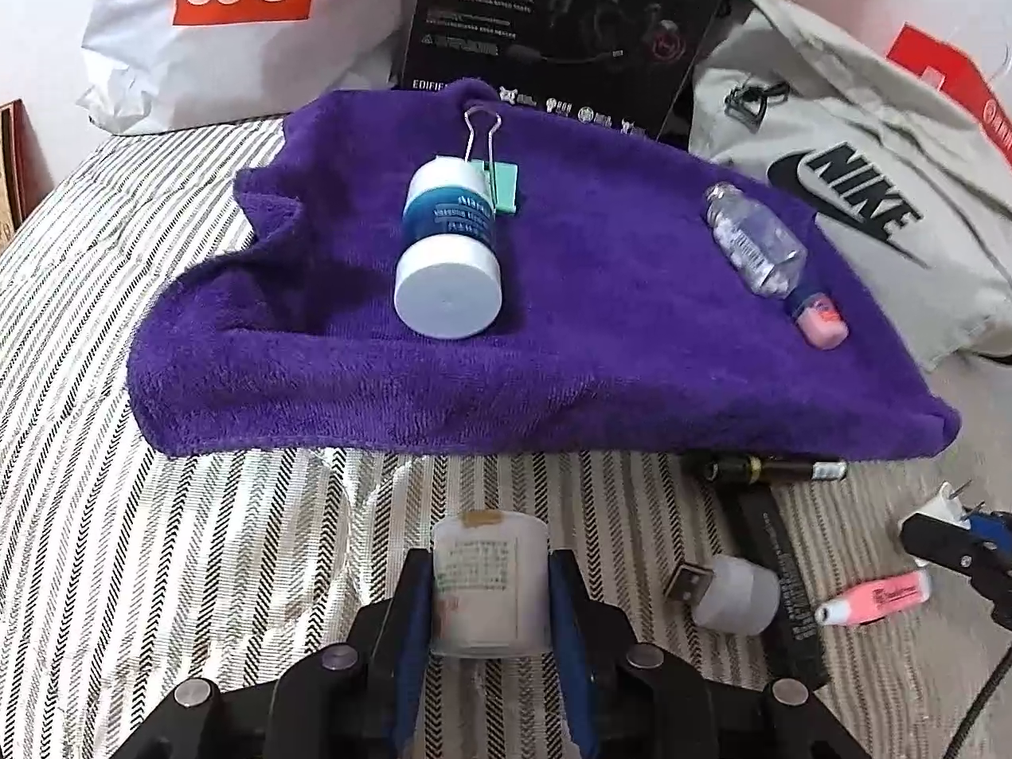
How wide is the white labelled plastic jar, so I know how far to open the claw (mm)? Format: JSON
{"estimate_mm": 25}

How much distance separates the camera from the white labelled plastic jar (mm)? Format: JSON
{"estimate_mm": 101}

